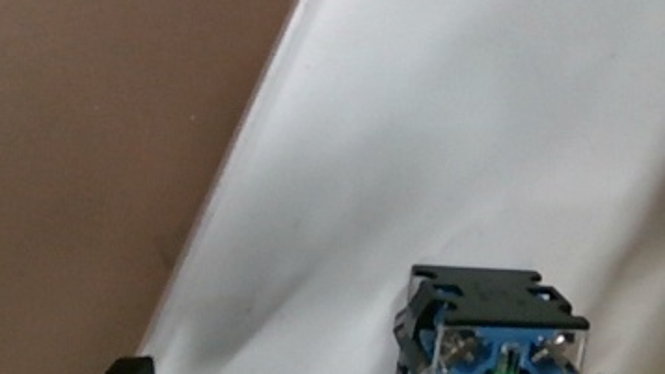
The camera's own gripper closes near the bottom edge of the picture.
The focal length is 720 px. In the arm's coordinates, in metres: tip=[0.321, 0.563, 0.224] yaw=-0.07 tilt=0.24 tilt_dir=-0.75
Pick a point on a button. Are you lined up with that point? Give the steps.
Button: pixel (490, 371)
Going straight down, the gripper lands at: (364, 347)
Error right in the picture: about 0.022 m
Error up in the picture: about 0.010 m, after correcting for the viewing angle (in raw pixels, the point is below the landing spot)
Picture right, in the arm's axes = (cos(yaw), sin(yaw)) = (cos(-0.07), sin(-0.07)) = (0.998, -0.070)
Picture up, in the arm's axes = (-sin(yaw), cos(yaw)) = (0.070, 0.998)
Move = error right * picture right + error up * picture up = 0.022 * (0.998, -0.070) + 0.010 * (0.070, 0.998) = (0.023, 0.008) m
Goal = tip + move = (0.321, 0.563) + (0.023, 0.008) = (0.344, 0.571) m
Length of the move = sqrt(0.023^2 + 0.008^2) = 0.024 m
Lined up (within 0.02 m)? 0.024 >= 0.02, so no
